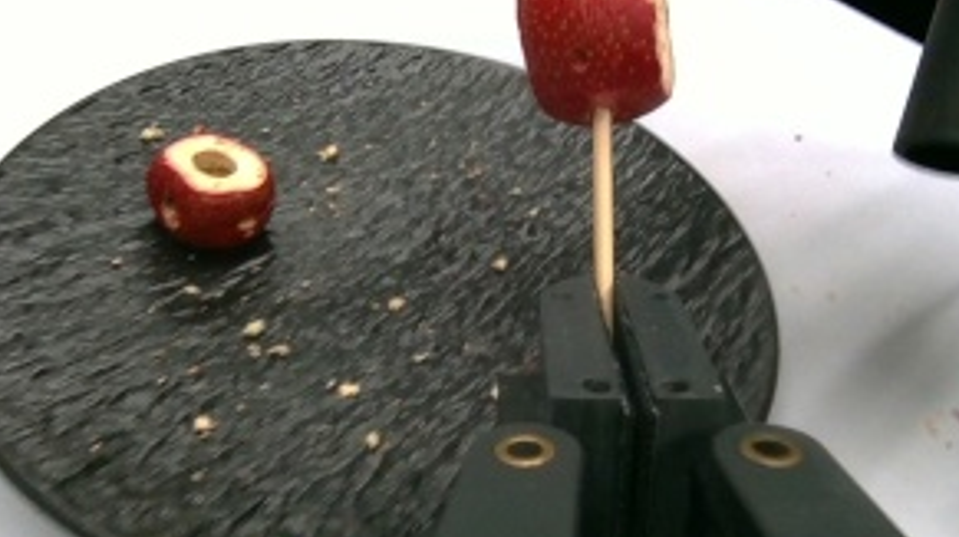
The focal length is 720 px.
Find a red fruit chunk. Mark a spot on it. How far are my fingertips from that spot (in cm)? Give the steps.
Where the fingertips would meet: pixel (589, 344), depth: about 11.4 cm
Red fruit chunk: pixel (591, 4), depth: about 9.5 cm
Forward = object depth - fingertip depth = 9.5 - 11.4 = -1.9 cm
Right of the fingertips: about -0.1 cm
Down from the fingertips: about -4.7 cm
Total distance = sqrt(forward^2 + right^2 + down^2) = sqrt((-1.9)^2 + (-0.1)^2 + (-4.7)^2) = 5.1 cm
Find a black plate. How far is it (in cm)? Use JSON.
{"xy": [97, 350], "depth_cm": 15.6}
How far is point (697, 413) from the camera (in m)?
0.077
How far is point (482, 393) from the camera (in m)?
0.176
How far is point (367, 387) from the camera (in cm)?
17.0
